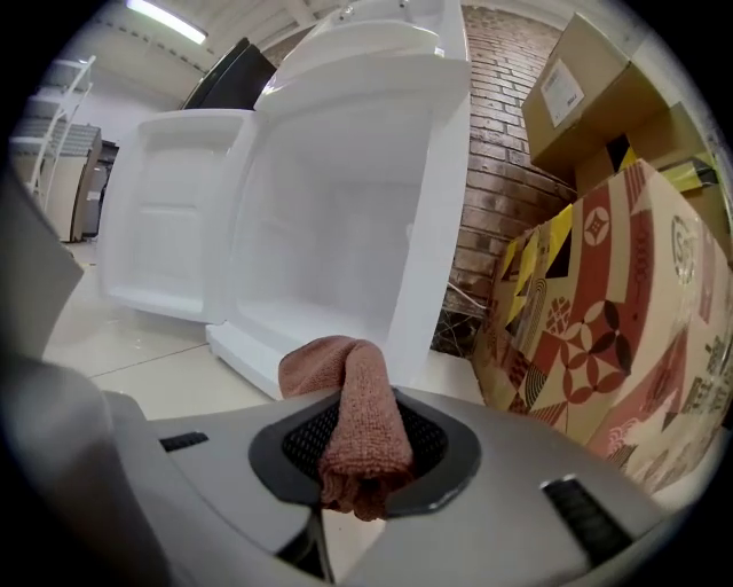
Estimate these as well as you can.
What's the camera's distance to the spot at pixel (x=359, y=361)?
A: 4.0 inches B: 2.2 inches
=> A
Estimate the camera's range to the spot at pixel (x=233, y=177).
A: 7.4 inches B: 12.3 inches
=> A
Determine whether the spot at pixel (x=245, y=189) or the spot at pixel (x=497, y=173) is closer to the camera.
A: the spot at pixel (x=497, y=173) B: the spot at pixel (x=245, y=189)
=> B
Assess if the spot at pixel (x=434, y=147) is at a larger distance from the camera than the spot at pixel (x=383, y=219).
A: Yes B: No
=> B
Calculate the distance from the spot at pixel (x=245, y=189) to the spot at pixel (x=233, y=177).
A: 1.1 inches B: 2.1 inches
=> A
What distance separates the spot at pixel (x=359, y=361) from the spot at pixel (x=383, y=219)?
A: 11.0 inches B: 6.7 inches C: 18.2 inches D: 4.0 inches
=> A
